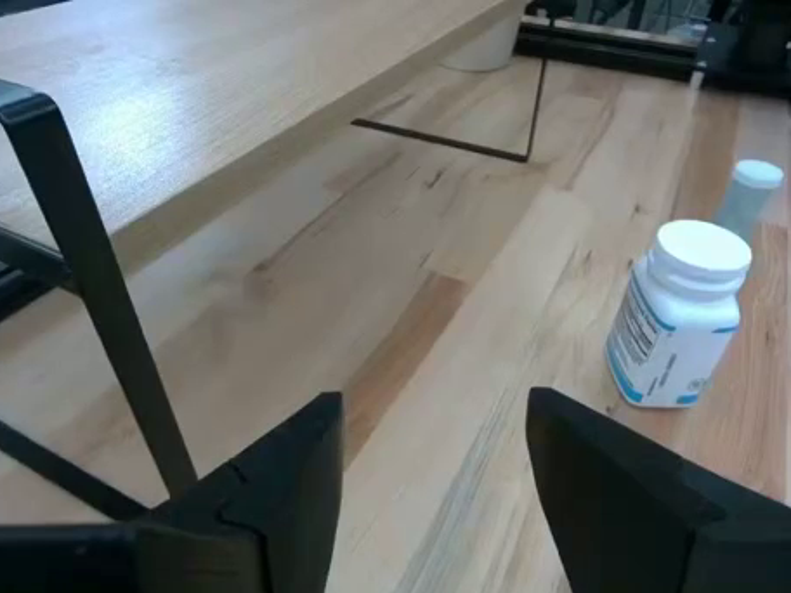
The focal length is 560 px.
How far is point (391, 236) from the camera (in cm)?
39.7
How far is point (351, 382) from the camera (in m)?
0.295
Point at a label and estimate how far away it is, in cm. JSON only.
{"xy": [665, 356], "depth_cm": 25.7}
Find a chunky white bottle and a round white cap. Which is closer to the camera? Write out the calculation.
Chunky white bottle: at (677, 321), depth ≈ 24.4 cm
Round white cap: at (757, 174), depth ≈ 34.3 cm
Comparison: 24.4 < 34.3
Answer: chunky white bottle
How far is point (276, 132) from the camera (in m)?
0.173
